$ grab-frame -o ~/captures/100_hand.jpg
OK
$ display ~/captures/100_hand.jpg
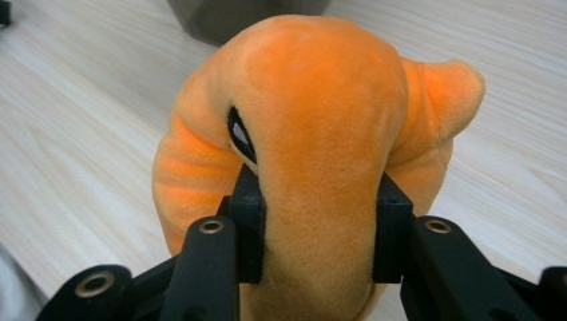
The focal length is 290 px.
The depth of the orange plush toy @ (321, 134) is 3 in.
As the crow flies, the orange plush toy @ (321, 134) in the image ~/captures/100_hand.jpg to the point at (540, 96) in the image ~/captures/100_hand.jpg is 10 in.
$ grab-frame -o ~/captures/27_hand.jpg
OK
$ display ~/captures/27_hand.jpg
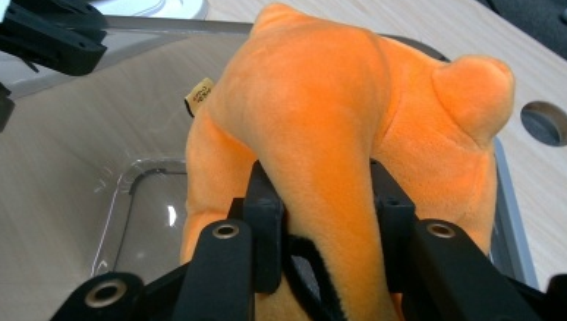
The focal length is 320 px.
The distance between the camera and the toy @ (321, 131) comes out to 3 in.
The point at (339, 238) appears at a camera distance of 3 in.
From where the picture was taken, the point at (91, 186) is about 10 in away.
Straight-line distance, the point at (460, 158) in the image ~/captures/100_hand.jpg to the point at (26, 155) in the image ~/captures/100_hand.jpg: 14 in.
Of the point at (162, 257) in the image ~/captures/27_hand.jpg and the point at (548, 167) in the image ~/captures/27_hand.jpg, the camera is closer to the point at (162, 257) in the image ~/captures/27_hand.jpg.
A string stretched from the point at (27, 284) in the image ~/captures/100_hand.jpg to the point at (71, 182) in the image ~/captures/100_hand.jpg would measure 3 in.
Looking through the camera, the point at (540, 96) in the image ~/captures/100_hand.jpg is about 9 in away.
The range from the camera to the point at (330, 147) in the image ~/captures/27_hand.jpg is 3 in.
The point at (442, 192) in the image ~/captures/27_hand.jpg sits 4 in from the camera.
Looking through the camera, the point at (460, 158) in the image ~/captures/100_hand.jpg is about 8 in away.
